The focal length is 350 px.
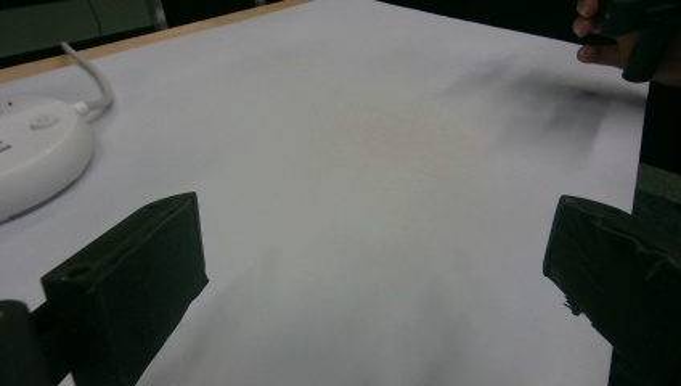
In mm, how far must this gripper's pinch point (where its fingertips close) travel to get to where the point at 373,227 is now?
99

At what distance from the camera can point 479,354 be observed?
0.155 metres

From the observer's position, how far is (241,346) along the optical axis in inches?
6.03

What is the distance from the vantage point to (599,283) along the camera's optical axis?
0.234 feet

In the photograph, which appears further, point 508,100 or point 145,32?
point 145,32

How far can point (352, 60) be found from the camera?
0.408 m

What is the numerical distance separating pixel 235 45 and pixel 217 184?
10.59 inches

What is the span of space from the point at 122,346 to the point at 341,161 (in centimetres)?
20.8

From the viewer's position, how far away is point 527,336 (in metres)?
0.163

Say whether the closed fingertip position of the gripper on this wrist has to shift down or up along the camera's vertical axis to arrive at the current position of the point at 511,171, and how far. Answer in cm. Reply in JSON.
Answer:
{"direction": "up", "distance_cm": 2.4}

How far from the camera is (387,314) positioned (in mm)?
168

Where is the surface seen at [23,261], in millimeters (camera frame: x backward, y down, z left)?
(-180, 35, 165)

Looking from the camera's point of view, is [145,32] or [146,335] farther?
[145,32]

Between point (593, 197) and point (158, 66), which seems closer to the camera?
point (593, 197)

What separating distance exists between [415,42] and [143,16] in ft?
5.086

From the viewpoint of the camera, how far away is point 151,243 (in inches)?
2.68

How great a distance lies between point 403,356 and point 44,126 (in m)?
0.257

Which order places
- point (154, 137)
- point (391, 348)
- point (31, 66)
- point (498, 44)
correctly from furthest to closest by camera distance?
point (498, 44)
point (31, 66)
point (154, 137)
point (391, 348)

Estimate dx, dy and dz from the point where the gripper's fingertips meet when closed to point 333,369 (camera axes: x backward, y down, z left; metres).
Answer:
(-0.034, 0.067, 0.013)

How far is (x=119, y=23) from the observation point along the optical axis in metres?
1.463

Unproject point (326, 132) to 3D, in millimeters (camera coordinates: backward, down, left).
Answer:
(-288, -50, 11)

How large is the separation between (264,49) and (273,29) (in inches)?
2.97

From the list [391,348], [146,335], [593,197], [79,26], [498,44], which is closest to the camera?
[146,335]

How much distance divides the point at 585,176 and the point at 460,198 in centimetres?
10.8

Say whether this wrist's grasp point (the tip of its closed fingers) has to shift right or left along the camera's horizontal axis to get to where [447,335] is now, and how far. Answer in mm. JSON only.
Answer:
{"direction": "right", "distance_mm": 40}

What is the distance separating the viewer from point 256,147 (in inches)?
10.55

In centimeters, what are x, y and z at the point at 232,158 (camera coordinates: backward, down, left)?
(-25.6, -2.6, 8.0)
